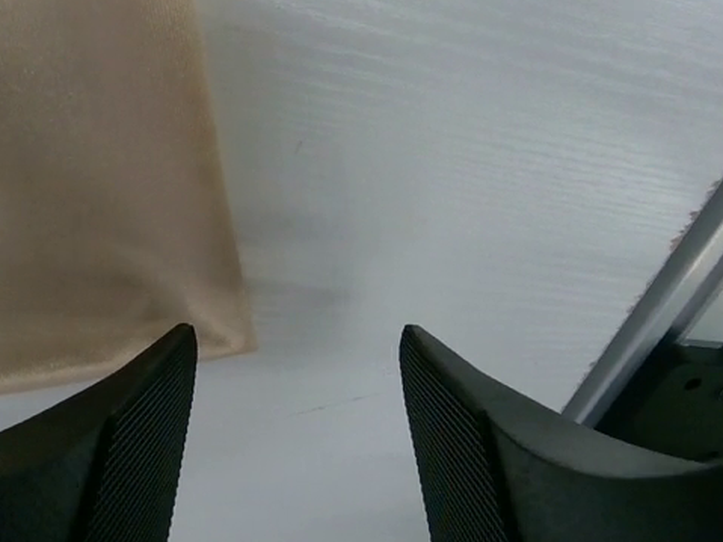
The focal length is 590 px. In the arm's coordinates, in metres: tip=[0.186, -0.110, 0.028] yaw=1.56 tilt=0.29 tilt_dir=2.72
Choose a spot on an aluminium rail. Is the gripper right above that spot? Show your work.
Aluminium rail: at (693, 295)
Going straight down, the gripper lands at: (286, 283)
Error right in the image ≈ 0.140 m
Error up in the image ≈ -0.020 m
Image right, in the arm's axes = (cos(yaw), sin(yaw)) = (cos(1.56), sin(1.56)) = (0.011, 1.000)
Image up, in the arm's axes = (-sin(yaw), cos(yaw)) = (-1.000, 0.011)
Move = error right × image right + error up × image up = 0.140 × (0.011, 1.000) + (-0.020) × (-1.000, 0.011) = (0.022, 0.140) m
Target = tip + move = (0.186, -0.110) + (0.022, 0.140) = (0.208, 0.030) m
Distance to move = √(0.022² + 0.140²) = 0.142 m
Lined up (within 0.02 m)? 0.142 ≥ 0.02, so no
